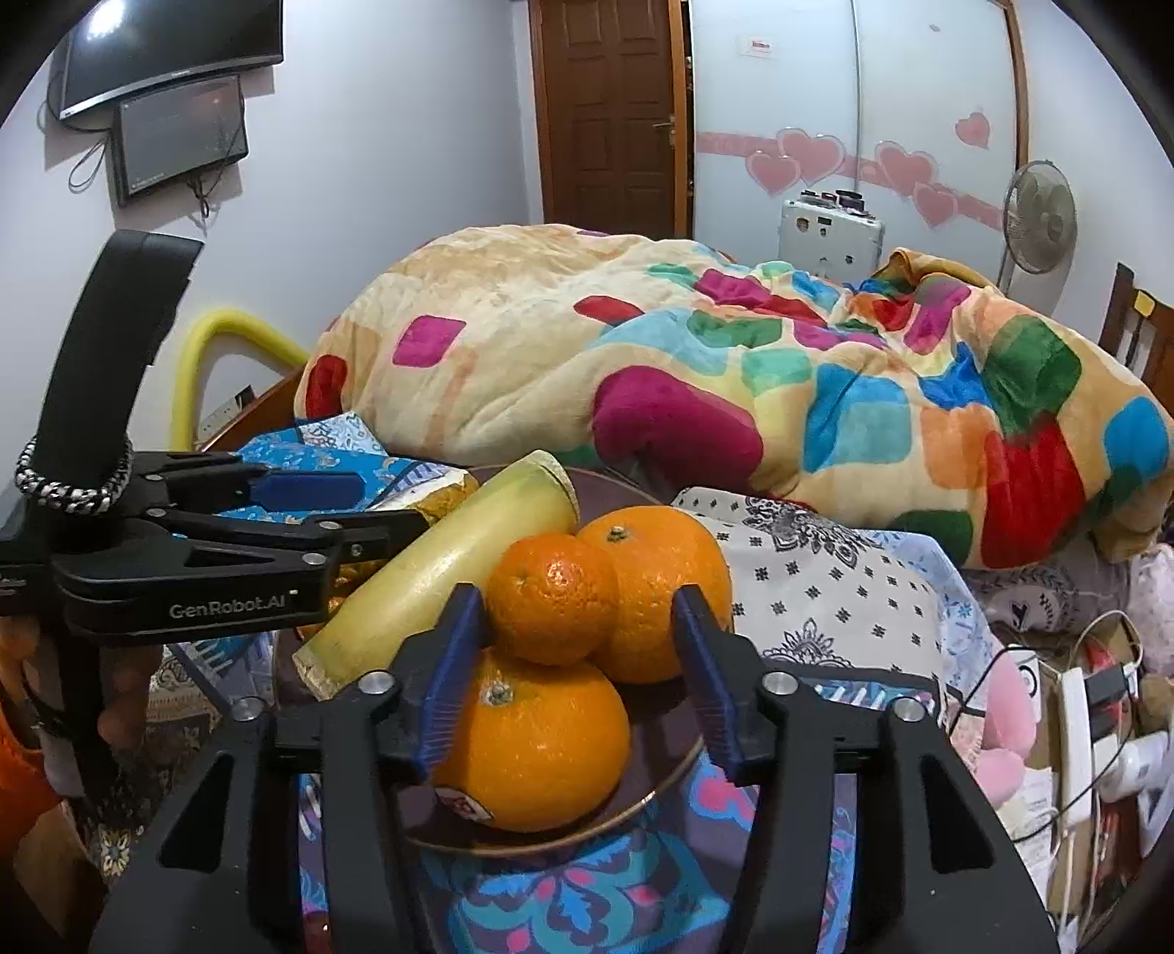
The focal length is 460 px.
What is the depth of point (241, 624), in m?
0.085
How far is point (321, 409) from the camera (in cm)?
61.1
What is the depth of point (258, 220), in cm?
90.9
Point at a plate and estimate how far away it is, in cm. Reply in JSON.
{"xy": [661, 778], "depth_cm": 11.7}
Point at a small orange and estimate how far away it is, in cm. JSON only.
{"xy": [550, 598], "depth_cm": 10.8}
